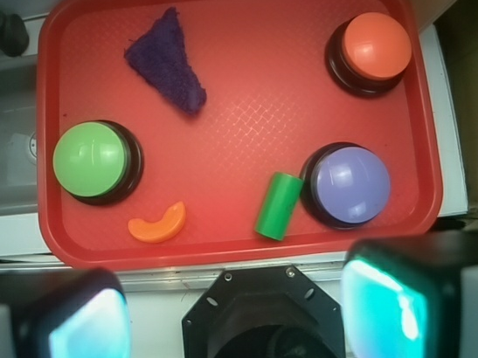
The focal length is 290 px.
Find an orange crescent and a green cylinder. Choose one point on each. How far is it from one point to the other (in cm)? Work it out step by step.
Orange crescent: at (157, 224), depth ≈ 28.3 cm
Green cylinder: at (278, 205), depth ≈ 27.1 cm
Offset in the image plane ≈ 11.8 cm
Depth offset = 28.3 - 27.1 = 1.2 cm
Straight-line distance = sqrt(offset in the image plane^2 + depth offset^2) = sqrt(11.8^2 + 1.2^2) = 11.9 cm
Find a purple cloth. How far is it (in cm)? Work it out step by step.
Pixel: (169, 60)
Edge pixels: (147, 31), (205, 90)
Apparent size = sqrt((205 - 147)^2 + (90 - 31)^2) = 83 px
Real size ≈ 9.0 cm
Depth = focal length * real size / apparent size = 290 * 9.0 / 83 = 31.4 cm
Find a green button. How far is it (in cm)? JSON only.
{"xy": [91, 160], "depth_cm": 26.3}
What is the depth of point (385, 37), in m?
0.28
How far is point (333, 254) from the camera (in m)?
0.29
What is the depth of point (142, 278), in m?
0.29
